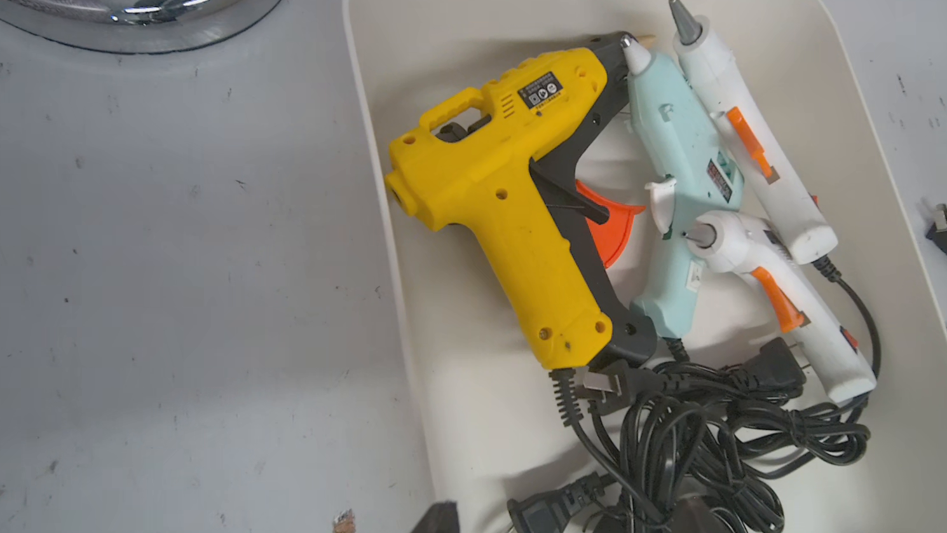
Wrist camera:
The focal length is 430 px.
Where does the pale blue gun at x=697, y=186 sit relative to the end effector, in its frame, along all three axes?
Right: 93 mm, then up: 14 mm, then forward: 158 mm.

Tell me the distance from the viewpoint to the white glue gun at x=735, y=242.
212 mm.

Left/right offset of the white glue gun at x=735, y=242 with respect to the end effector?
Right: 104 mm.

